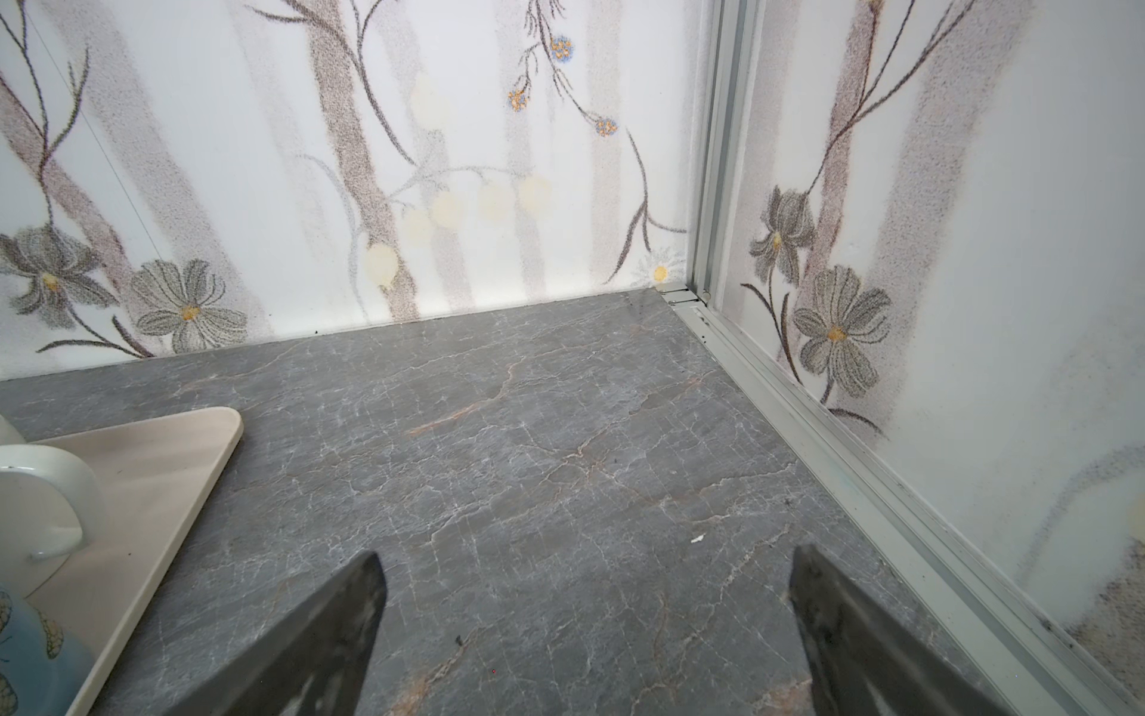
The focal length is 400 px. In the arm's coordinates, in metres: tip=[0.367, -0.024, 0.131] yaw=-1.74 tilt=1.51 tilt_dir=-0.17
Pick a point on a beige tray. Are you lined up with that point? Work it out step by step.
Beige tray: at (157, 460)
Spot straight below the gripper: below the picture
Gap right in the picture ≈ -0.316 m
Gap up in the picture ≈ 0.162 m
Picture right, in the arm's axes = (cos(yaw), sin(yaw)) = (cos(-1.74), sin(-1.74)) = (-0.168, -0.986)
Picture up, in the arm's axes = (-sin(yaw), cos(yaw)) = (0.986, -0.168)
Move = gap right * picture right + gap up * picture up = -0.316 * (-0.168, -0.986) + 0.162 * (0.986, -0.168) = (0.213, 0.284) m
Target = tip + move = (0.367, -0.024) + (0.213, 0.284) = (0.580, 0.260) m
Length of the move = sqrt(0.213^2 + 0.284^2) = 0.355 m
Lined up (within 0.02 m)? 0.355 >= 0.02, so no
